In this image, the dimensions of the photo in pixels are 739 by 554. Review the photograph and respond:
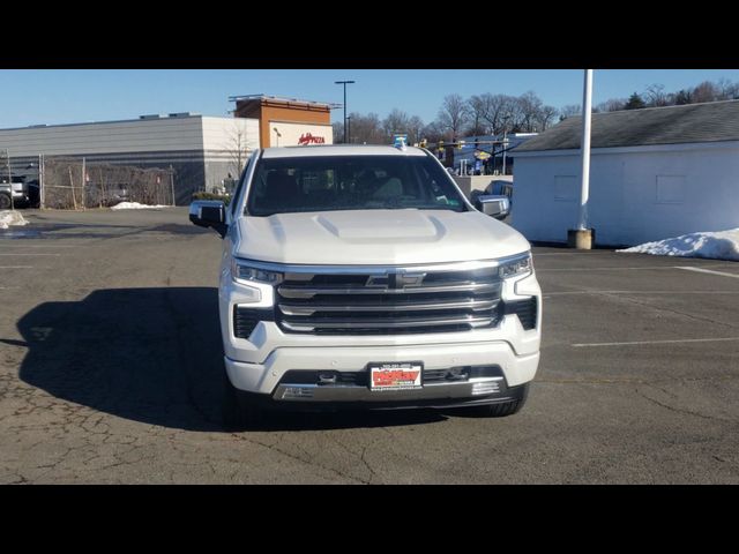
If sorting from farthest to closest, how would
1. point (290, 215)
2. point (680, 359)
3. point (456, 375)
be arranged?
point (680, 359) → point (290, 215) → point (456, 375)

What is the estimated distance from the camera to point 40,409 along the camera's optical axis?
573 centimetres

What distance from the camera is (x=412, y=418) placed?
17.9ft

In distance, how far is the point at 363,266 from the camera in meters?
4.50

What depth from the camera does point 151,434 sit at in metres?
5.12

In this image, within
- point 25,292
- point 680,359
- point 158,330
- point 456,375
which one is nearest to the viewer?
point 456,375

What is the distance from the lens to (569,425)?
5.32m

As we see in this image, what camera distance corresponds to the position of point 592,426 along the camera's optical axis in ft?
17.4

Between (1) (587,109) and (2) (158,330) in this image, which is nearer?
(2) (158,330)

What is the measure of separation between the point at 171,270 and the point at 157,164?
125 ft

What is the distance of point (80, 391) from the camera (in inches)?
244

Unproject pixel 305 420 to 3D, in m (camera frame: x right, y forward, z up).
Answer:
(-0.47, 5.39, -1.04)

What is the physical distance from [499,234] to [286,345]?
1.61 m

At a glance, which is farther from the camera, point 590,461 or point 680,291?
point 680,291

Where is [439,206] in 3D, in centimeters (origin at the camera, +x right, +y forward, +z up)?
(57, 609, 58)

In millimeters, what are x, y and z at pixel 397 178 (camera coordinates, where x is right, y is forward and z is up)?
(244, 6406, 853)

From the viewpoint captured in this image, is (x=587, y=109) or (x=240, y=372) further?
(x=587, y=109)

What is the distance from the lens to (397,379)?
4.46 metres

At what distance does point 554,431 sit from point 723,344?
3.70 metres

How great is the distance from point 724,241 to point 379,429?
14.9 meters

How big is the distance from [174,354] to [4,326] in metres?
2.80

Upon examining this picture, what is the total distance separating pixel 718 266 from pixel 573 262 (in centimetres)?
300

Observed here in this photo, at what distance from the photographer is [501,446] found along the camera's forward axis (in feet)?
16.1
